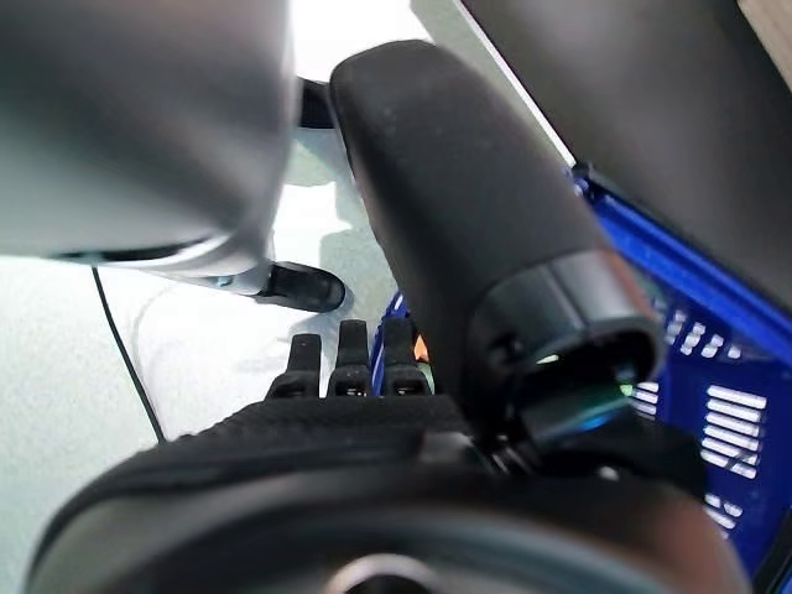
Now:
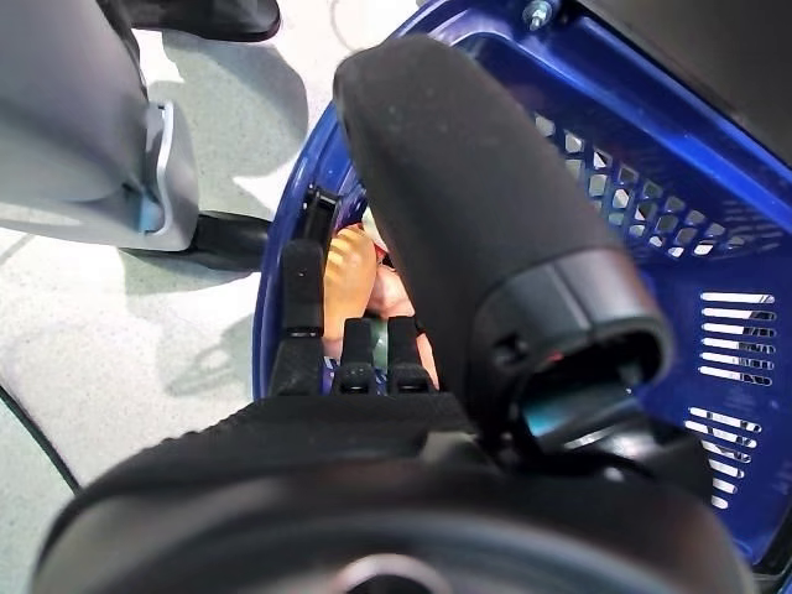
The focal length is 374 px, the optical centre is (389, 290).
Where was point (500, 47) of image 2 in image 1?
hidden
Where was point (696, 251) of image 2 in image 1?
[702, 353]
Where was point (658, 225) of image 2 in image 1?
[669, 328]
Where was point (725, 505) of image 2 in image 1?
hidden
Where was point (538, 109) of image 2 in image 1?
hidden
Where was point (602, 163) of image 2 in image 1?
hidden
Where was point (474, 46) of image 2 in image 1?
hidden
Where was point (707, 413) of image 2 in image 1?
hidden
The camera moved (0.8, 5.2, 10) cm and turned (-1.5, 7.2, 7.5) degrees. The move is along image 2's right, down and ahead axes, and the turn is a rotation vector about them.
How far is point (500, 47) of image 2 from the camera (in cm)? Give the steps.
Same point in image 1: hidden, so can't triangulate
Depth: about 21.5 cm
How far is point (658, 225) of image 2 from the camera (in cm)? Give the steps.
Same point in image 1: (669, 328)
Lens distortion: small
Without the rotation = (669, 328) rotated by (1.5, -7.2, -7.5) degrees = (603, 285)
Shift in y = 285 - 225 = 60 px
Pixels from centre = 285 - 290 = -5 px
Depth = (focal length * move down - pixels from centre * move ahead) / shift = (374 * 5.2 - (-5) * 10) / 60 = (1944.8 - (-50)) / 60 = 1994.8 / 60 = 33.2 cm
